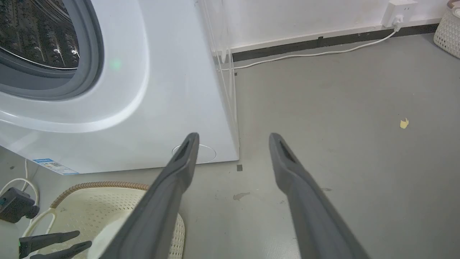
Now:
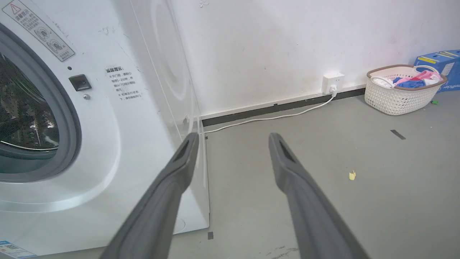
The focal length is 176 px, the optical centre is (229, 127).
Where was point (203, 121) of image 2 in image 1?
[233, 55]
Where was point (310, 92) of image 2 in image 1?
[366, 23]
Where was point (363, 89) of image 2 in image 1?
[434, 25]
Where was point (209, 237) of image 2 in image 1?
[238, 169]
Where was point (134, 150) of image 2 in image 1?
[165, 63]
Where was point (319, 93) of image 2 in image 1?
[378, 26]
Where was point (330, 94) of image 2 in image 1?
[392, 28]
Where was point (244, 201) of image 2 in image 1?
hidden
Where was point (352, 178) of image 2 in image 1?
[403, 126]
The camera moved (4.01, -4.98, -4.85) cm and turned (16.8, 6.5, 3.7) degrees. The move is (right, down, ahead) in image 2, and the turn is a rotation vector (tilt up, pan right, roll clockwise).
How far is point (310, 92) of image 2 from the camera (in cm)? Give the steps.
In image 1: (366, 23)
Lens distortion: too large to triangulate
Depth by eye ≈ 91.6 cm
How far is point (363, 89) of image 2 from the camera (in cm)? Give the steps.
In image 1: (434, 25)
Lens distortion: too large to triangulate
Depth by eye ≈ 94.5 cm
